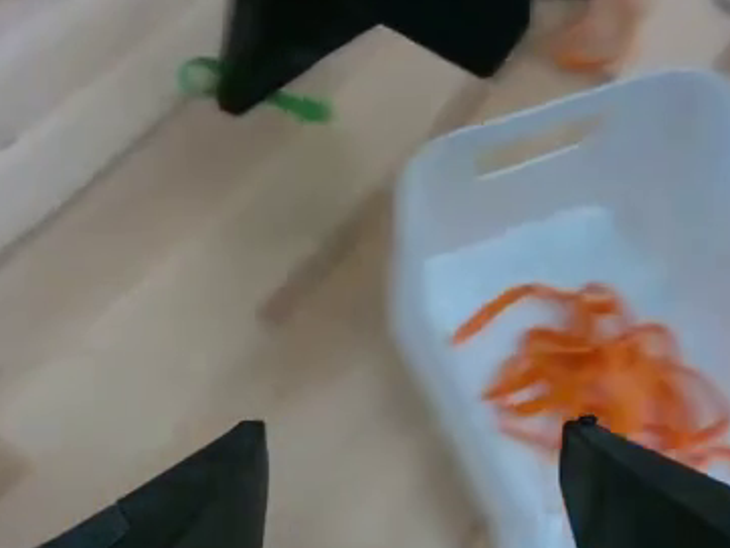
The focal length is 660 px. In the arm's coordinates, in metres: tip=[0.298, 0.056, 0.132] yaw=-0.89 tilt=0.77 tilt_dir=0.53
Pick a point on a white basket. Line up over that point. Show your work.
White basket: pixel (678, 209)
Spot straight below the gripper: (332, 539)
Gap right in the image ≈ 0.138 m
Gap up in the image ≈ 0.128 m
Image right, in the arm's axes = (cos(yaw), sin(yaw)) = (cos(-0.89), sin(-0.89)) = (0.629, -0.777)
Image up, in the arm's axes = (-sin(yaw), cos(yaw)) = (0.777, 0.629)
Move = gap right × image right + gap up × image up = 0.138 × (0.629, -0.777) + 0.128 × (0.777, 0.629) = (0.186, -0.027) m
Goal = tip + move = (0.298, 0.056) + (0.186, -0.027) = (0.484, 0.029) m
Distance to move = √(0.186² + (-0.027)²) = 0.188 m
Lined up before moving (within 0.02 m)? 0.188 ≥ 0.02, so no
